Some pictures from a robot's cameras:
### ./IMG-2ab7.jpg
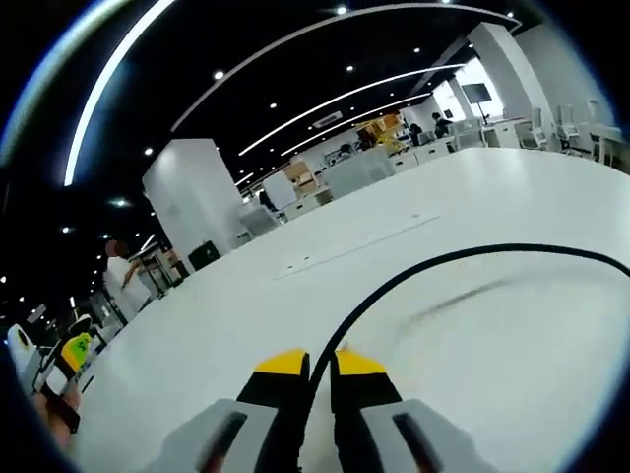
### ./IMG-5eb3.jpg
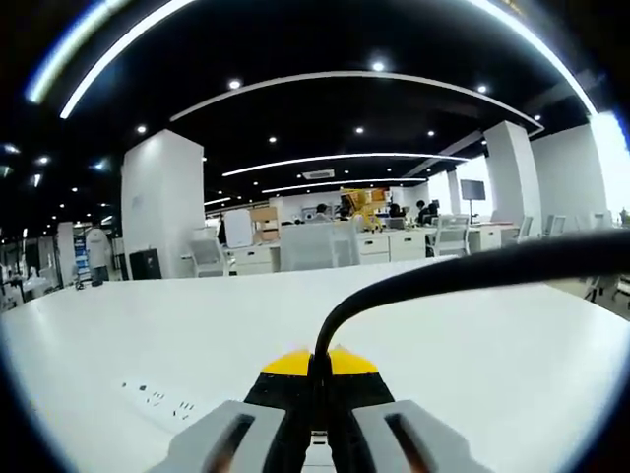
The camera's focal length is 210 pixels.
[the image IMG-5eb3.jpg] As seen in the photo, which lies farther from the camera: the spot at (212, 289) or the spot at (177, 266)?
The spot at (177, 266).
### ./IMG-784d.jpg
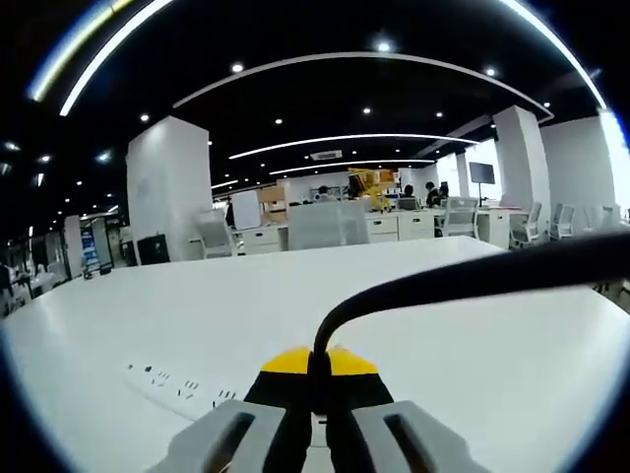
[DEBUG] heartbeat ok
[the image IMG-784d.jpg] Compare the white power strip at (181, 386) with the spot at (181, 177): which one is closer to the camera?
The white power strip at (181, 386).
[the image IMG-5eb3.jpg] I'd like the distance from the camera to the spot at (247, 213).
6.9 feet.
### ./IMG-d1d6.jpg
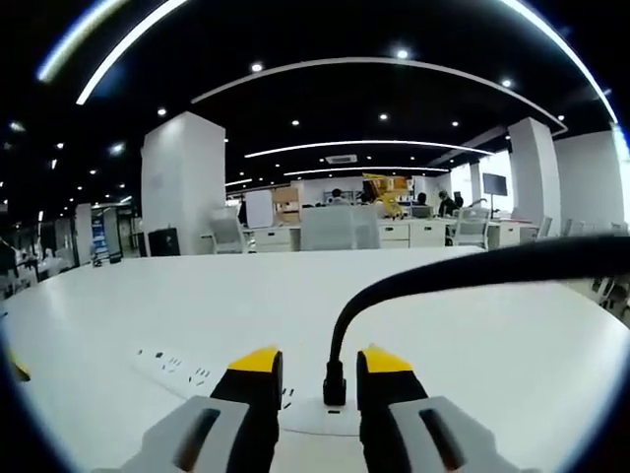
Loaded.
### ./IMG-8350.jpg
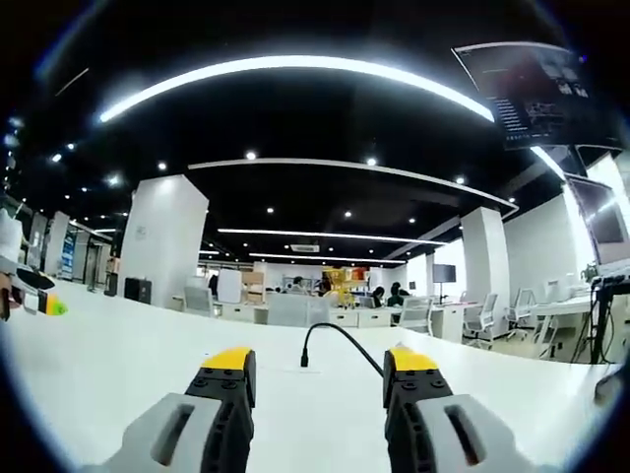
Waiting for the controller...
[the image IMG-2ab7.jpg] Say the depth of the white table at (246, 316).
0.9 feet.
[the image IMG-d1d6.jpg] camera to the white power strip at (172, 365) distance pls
0.5 feet.
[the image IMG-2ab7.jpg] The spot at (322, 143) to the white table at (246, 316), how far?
17.9 feet.
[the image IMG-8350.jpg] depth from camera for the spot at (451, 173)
9.0 feet.
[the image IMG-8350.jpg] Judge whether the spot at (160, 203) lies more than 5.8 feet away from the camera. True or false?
True.
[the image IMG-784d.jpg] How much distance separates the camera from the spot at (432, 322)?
0.7 feet.
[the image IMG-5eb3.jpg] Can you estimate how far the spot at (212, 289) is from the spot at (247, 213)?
5.5 feet.
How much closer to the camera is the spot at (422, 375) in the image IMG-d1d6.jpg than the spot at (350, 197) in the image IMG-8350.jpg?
12.2 feet.
